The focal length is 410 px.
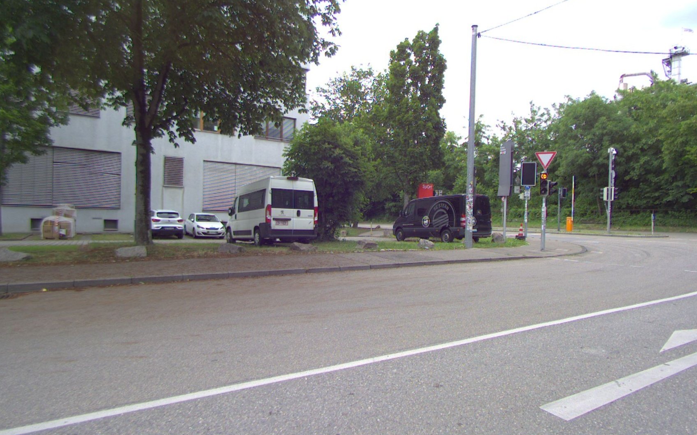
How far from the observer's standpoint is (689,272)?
1065cm

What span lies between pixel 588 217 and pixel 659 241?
21.4m

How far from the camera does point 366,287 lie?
828 cm

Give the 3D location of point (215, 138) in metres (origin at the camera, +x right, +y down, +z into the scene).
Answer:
(-9.38, -5.34, 28.63)

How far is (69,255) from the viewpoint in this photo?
34.1ft

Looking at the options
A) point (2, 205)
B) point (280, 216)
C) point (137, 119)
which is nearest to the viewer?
point (137, 119)

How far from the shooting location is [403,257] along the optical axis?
12429 mm

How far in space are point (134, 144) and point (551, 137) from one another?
155ft

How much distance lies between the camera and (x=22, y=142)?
19831 millimetres

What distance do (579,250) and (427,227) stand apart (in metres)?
6.68

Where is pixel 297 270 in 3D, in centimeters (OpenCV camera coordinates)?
(-128, 128, 1021)

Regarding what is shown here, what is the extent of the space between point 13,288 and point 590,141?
43.5 metres

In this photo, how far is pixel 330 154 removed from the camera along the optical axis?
17391 millimetres

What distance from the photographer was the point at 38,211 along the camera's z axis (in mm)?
23318

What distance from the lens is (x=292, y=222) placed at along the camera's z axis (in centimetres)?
1447

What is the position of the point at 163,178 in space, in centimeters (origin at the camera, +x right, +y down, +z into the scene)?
(-1234, -247, 2689)

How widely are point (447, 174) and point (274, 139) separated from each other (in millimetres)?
39471

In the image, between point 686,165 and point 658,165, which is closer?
point 686,165

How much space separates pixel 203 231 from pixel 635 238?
24.8m

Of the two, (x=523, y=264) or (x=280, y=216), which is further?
(x=280, y=216)

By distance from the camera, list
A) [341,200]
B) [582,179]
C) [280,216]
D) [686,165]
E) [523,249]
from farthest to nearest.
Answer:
[582,179] > [686,165] > [341,200] > [523,249] > [280,216]

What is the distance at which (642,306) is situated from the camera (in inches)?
269

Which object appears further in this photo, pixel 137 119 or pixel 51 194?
pixel 51 194
